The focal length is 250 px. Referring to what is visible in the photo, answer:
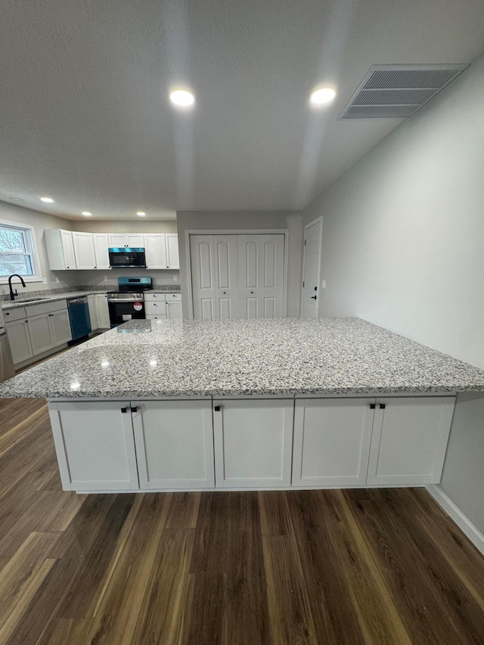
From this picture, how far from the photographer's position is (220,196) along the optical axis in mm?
3508

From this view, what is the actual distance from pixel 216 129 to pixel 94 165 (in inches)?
53.7

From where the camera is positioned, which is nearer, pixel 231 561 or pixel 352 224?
pixel 231 561

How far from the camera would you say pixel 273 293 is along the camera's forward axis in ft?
15.6

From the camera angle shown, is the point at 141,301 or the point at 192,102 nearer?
the point at 192,102

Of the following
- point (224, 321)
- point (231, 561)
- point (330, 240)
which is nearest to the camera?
point (231, 561)

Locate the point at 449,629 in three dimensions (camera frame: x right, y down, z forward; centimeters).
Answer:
(82, 121, 100)

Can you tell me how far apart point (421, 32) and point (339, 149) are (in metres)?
1.09

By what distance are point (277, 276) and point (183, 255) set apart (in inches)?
68.1

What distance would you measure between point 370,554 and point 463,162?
204cm

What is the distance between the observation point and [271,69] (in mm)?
1285

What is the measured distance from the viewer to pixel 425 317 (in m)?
1.62

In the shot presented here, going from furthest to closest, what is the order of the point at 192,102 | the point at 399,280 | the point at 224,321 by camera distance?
1. the point at 224,321
2. the point at 399,280
3. the point at 192,102

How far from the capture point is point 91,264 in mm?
5188

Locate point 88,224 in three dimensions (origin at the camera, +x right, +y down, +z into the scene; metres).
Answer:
(-3.31, -2.10, 5.46)

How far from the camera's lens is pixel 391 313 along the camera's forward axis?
197cm

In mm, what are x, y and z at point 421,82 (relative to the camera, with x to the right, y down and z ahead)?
(960, -1285, 1355)

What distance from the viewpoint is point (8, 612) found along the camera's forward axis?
1.05 metres

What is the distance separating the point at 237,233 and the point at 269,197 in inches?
40.9

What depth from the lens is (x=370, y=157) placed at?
7.13 ft

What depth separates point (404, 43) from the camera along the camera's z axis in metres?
1.13

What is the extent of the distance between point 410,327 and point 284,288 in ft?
9.98

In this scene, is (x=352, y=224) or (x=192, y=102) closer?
(x=192, y=102)
